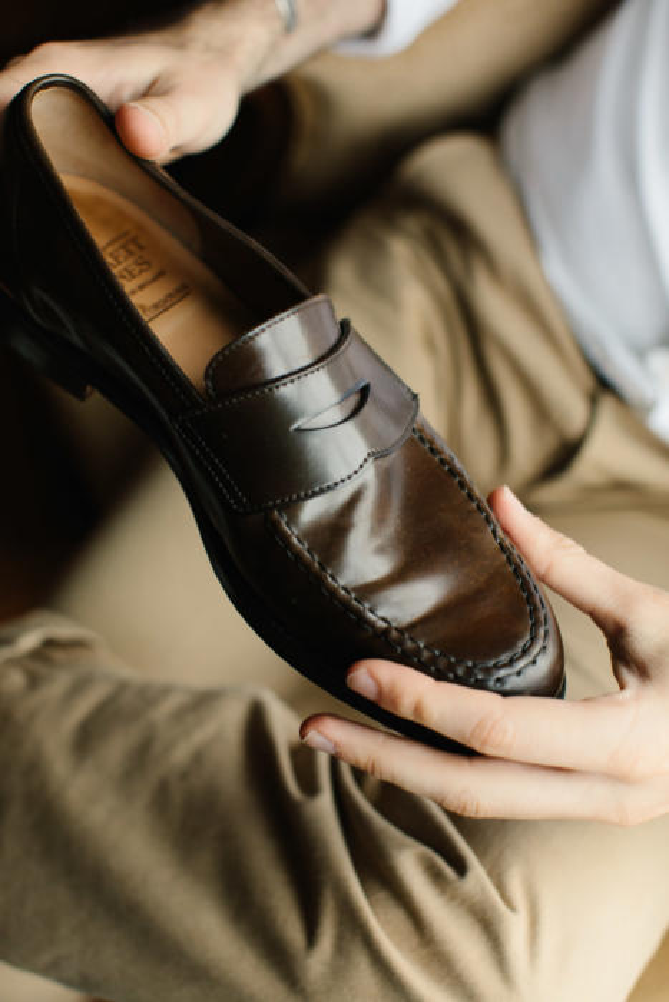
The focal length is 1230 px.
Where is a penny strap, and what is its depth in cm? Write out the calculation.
Location: (304, 427)
Edges: (212, 464), (407, 387)
Apparent span = sqrt((407 - 212)^2 + (464 - 387)^2) = 210 px
Physical span ≈ 8.3 cm
Depth = focal length * physical span / apparent span = 1230 * 8.3 / 210 = 48.6 cm
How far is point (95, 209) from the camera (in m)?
0.594
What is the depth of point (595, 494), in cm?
68.2
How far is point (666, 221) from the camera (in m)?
0.624
